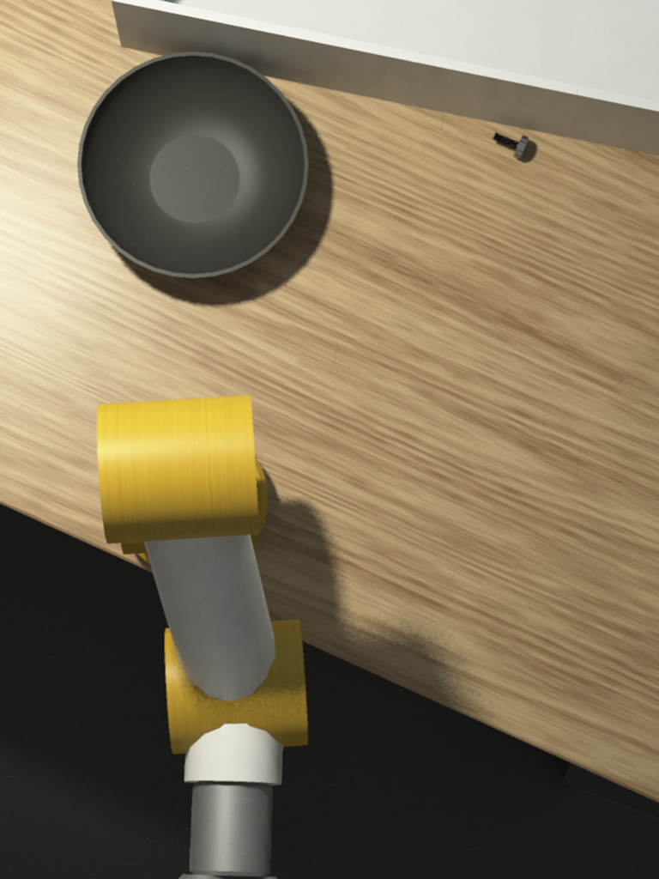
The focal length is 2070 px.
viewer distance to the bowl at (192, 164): 5.5 feet
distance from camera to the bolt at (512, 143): 5.5 feet
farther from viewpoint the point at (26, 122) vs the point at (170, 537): the point at (26, 122)
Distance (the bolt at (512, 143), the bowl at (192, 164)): 0.8 feet
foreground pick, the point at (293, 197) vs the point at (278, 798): the point at (293, 197)
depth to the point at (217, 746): 4.9 feet
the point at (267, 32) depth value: 5.1 feet
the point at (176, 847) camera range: 7.7 feet
